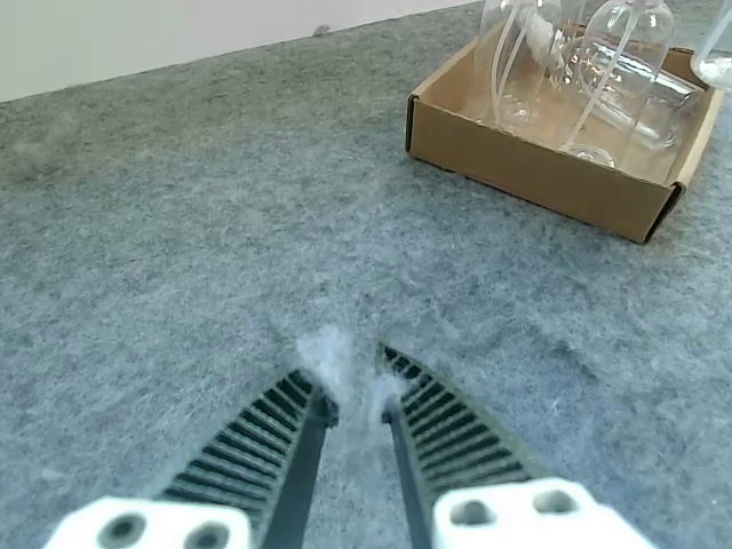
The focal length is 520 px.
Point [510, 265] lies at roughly 26.2 cm from the camera.
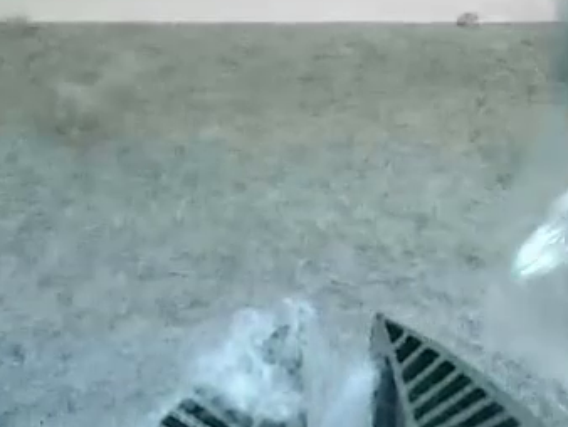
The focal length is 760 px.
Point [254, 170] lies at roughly 33.6 cm from the camera.
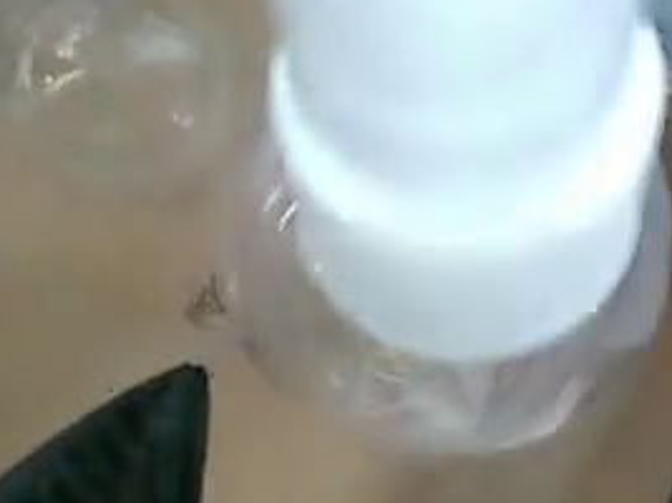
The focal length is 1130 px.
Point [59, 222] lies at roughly 18.7 cm from the camera.
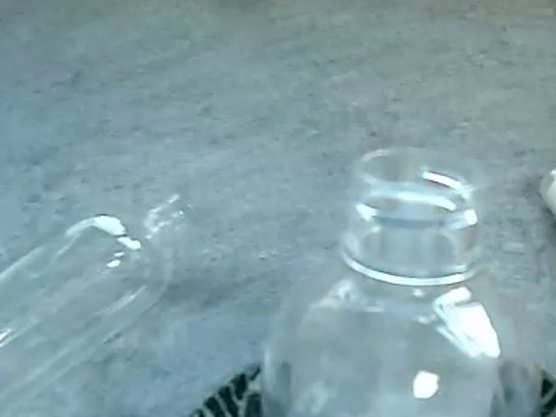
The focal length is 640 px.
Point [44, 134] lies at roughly 32.3 cm from the camera.
